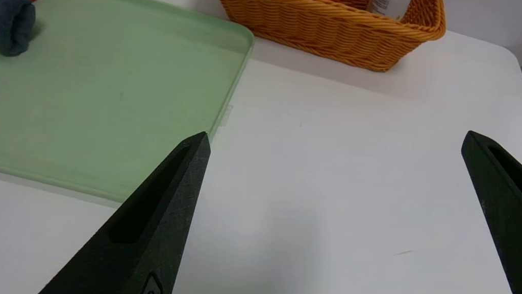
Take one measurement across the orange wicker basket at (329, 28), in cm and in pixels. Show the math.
Physical span ≈ 25.9 cm
Edges: (232, 20), (445, 20)
Span in pixels = 445 - 232 = 213 px
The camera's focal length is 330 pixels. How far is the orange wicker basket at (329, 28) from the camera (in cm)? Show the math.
Depth = focal length · physical span / span in pixels = 330 · 25.9 / 213 = 40.1 cm
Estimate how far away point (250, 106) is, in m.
0.365
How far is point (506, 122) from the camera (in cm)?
43.8
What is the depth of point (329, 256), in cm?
28.3
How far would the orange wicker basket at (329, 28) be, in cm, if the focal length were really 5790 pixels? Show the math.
Depth = focal length · physical span / span in pixels = 5790 · 25.9 / 213 = 704.0 cm
